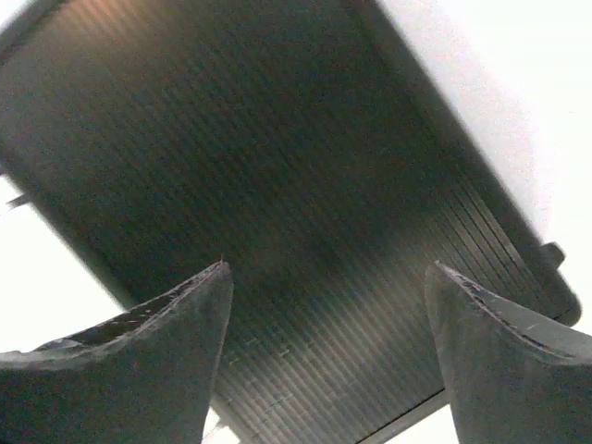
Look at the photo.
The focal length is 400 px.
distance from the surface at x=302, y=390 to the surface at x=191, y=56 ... 19 centimeters
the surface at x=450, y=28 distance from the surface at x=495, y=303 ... 17 centimeters
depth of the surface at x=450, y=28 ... 21 centimeters
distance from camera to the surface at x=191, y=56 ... 20 centimeters
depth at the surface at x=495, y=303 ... 10 centimeters
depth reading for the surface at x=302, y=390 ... 23 centimeters
